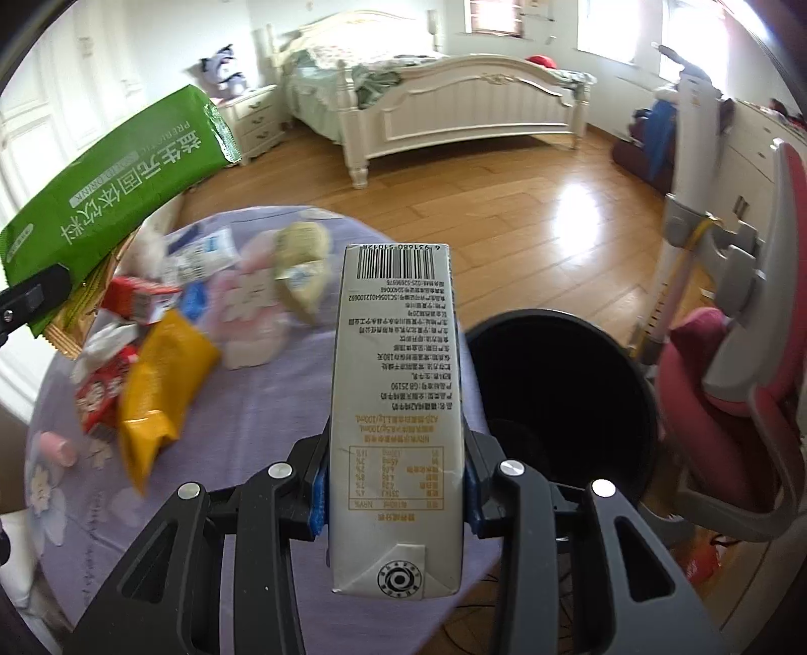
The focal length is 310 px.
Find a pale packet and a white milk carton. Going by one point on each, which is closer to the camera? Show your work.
Pale packet: pixel (300, 272), depth ≈ 22.1 cm
White milk carton: pixel (396, 393), depth ≈ 8.7 cm
Comparison: 8.7 < 22.1
Closer to the camera: white milk carton
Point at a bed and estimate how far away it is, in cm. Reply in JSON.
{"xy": [454, 96], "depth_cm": 124.4}
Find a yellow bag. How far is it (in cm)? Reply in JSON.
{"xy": [161, 383], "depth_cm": 17.5}
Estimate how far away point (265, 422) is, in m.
0.181
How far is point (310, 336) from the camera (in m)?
0.215
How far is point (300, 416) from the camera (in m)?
0.181
